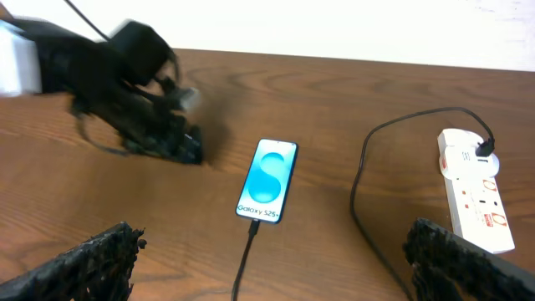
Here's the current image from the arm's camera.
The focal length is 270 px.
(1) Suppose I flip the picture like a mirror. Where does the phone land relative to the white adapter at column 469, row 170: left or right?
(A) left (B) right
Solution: (B) right
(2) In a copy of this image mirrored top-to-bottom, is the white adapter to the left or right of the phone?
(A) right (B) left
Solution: (A) right
